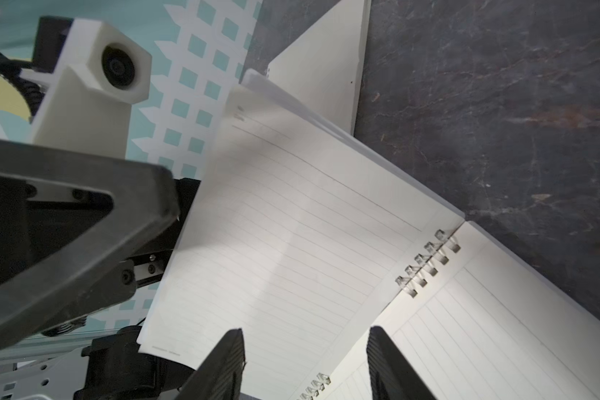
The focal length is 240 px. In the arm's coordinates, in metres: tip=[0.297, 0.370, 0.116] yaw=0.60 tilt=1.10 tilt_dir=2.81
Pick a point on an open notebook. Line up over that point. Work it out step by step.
Open notebook: pixel (507, 338)
Going straight down, the gripper lands at: (424, 332)
Offset right in the image ≈ 0.042 m
Offset up in the image ≈ 0.000 m
Image right, in the arm's axes = (cos(yaw), sin(yaw)) = (cos(0.60), sin(0.60)) = (0.825, 0.565)
Image up, in the arm's axes = (-sin(yaw), cos(yaw)) = (-0.565, 0.825)
Move = offset right * image right + offset up * image up = 0.042 * (0.825, 0.565) + 0.000 * (-0.565, 0.825) = (0.035, 0.024) m
New position = tip + move = (0.297, 0.370) + (0.035, 0.024) = (0.332, 0.394) m
Distance to move = sqrt(0.035^2 + 0.024^2) = 0.042 m
Already lined up (within 0.02 m)? 0.042 >= 0.02, so no
